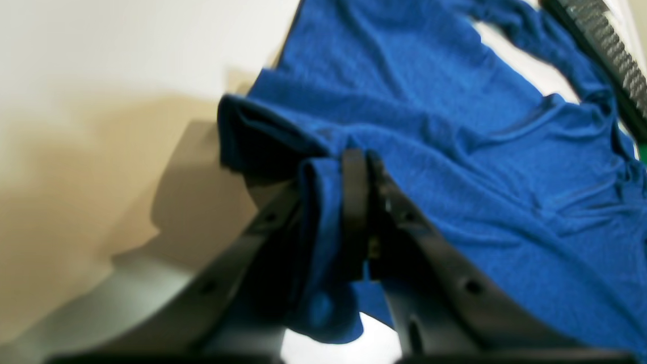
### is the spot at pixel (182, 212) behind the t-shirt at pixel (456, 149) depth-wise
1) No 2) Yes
1) No

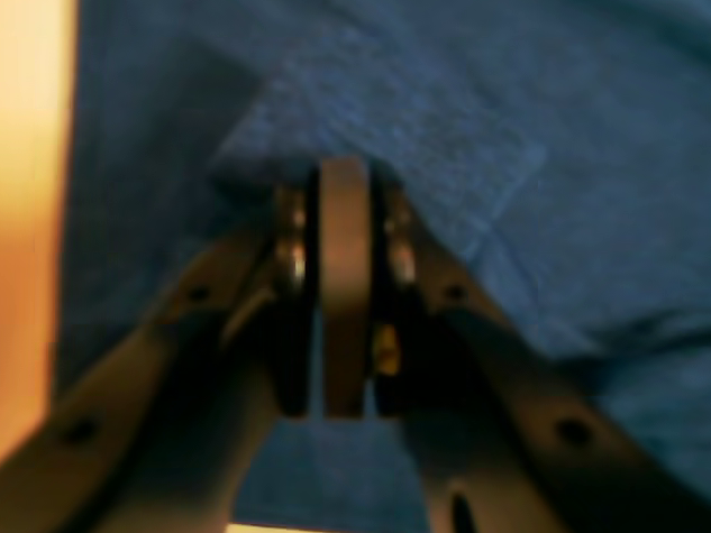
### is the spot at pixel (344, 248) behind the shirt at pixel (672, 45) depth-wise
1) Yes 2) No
2) No

